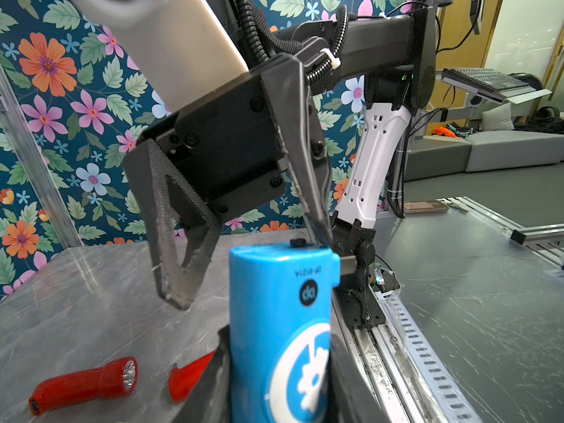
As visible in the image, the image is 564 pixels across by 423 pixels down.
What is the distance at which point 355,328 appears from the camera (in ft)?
1.385

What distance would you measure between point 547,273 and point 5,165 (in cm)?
128.4

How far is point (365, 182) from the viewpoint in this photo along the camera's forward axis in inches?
15.57

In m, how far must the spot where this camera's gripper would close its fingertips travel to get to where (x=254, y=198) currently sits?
0.086

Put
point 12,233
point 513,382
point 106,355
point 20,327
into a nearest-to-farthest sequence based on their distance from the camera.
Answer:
point 513,382 → point 106,355 → point 20,327 → point 12,233

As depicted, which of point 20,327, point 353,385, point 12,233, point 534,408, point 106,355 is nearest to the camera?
point 353,385

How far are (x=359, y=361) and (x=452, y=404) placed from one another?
0.124 m

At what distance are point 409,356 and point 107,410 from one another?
1.502ft

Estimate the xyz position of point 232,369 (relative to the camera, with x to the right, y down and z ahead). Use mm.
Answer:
(-16, 48, 76)

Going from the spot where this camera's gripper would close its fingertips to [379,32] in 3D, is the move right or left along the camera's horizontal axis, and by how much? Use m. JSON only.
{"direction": "right", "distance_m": 0.122}

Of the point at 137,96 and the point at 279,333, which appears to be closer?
the point at 279,333

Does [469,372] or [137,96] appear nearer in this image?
[469,372]

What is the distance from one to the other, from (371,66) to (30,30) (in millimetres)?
746

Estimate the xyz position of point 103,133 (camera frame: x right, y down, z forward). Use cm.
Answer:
(-46.8, -19.2, 62.6)

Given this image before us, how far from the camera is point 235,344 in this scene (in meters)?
0.075

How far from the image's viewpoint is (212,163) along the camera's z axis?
0.138 metres

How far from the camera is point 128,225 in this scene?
0.733 metres

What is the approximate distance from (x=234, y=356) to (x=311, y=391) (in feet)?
0.085

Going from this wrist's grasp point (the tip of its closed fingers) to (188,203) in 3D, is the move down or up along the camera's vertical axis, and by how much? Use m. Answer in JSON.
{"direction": "up", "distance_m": 0.056}

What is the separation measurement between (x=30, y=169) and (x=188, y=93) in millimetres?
787

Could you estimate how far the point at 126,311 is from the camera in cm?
49.7

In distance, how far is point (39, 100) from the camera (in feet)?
1.927

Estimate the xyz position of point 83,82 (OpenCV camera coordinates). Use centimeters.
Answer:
(-48.2, -29.3, 58.1)

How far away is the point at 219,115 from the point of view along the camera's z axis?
0.399 feet

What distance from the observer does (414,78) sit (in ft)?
1.134

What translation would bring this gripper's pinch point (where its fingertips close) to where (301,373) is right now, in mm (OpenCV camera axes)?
(5, -5, -24)

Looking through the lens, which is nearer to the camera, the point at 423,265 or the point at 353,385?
the point at 353,385
